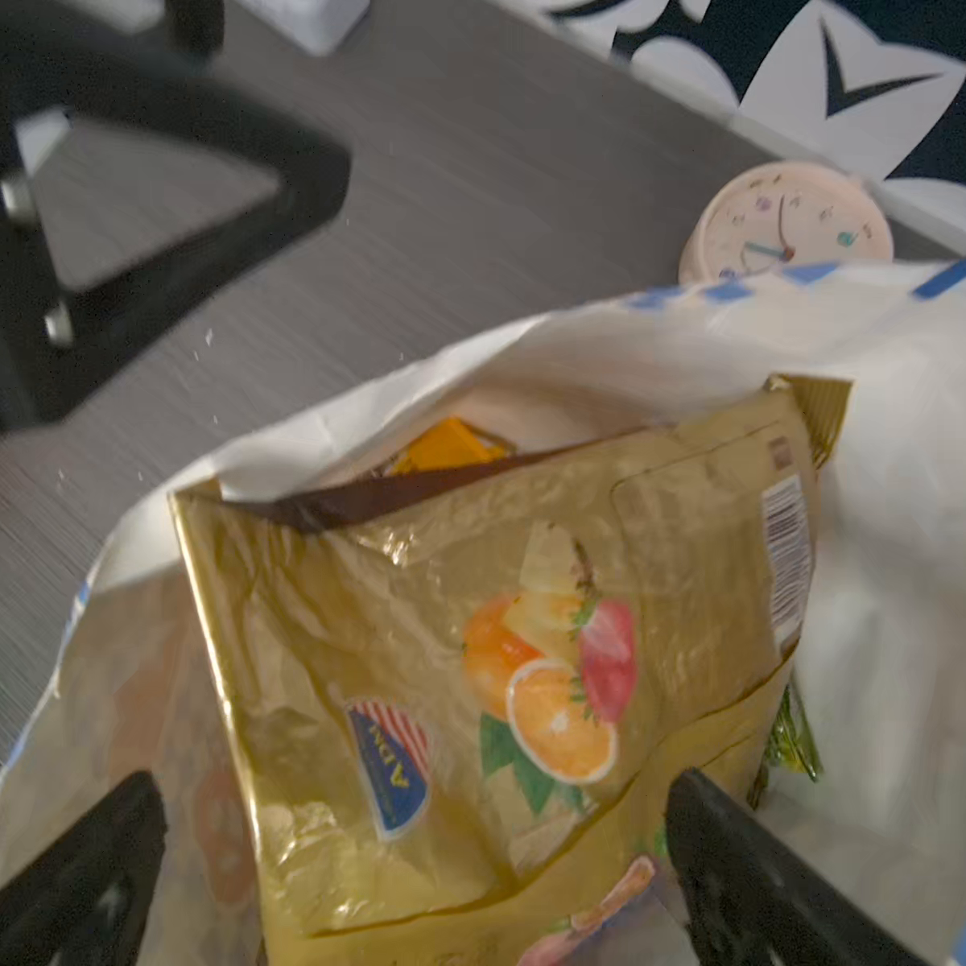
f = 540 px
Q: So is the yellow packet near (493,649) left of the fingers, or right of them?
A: right
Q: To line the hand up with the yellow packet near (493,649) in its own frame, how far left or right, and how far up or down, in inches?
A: right: 1.0 inches, down: 1.1 inches
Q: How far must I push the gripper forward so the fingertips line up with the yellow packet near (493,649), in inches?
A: roughly 2.6 inches
